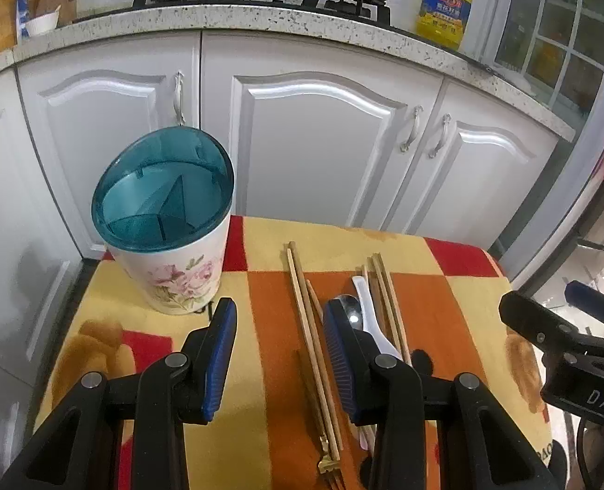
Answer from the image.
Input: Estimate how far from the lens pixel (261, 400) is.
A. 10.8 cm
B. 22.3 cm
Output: B. 22.3 cm
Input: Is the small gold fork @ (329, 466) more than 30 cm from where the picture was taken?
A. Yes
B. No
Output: B. No
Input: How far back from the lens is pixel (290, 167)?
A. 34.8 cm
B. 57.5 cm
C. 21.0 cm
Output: B. 57.5 cm
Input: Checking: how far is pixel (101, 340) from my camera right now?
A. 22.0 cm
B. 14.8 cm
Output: A. 22.0 cm
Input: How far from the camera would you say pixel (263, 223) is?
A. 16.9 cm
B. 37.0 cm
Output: B. 37.0 cm
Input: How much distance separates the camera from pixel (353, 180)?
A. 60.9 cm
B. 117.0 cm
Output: A. 60.9 cm
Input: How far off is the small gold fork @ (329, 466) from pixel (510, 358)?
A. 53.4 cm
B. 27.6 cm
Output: B. 27.6 cm
